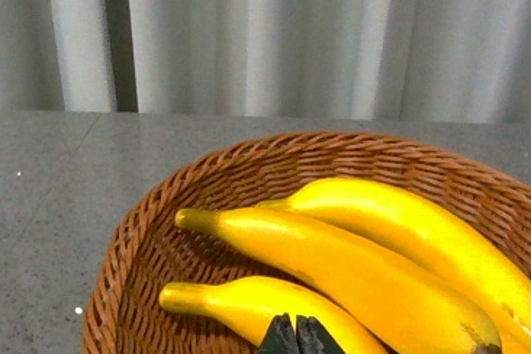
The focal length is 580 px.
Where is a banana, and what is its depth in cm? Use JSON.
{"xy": [440, 331], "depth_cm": 22.0}
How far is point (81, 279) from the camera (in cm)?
37.2
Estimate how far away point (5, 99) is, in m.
0.621
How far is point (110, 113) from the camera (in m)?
0.608
